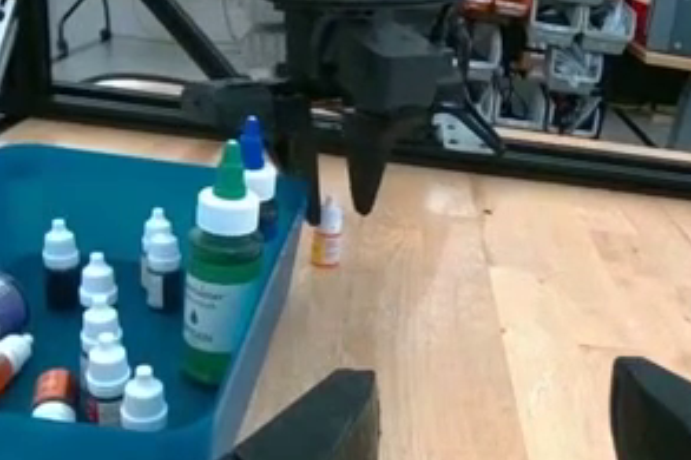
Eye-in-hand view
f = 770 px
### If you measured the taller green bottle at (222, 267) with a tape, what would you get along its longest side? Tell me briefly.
4.6 inches, roughly.

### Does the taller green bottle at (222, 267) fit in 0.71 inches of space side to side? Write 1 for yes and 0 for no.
0

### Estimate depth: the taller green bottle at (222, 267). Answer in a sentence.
It's roughly 13.7 inches from the lens.

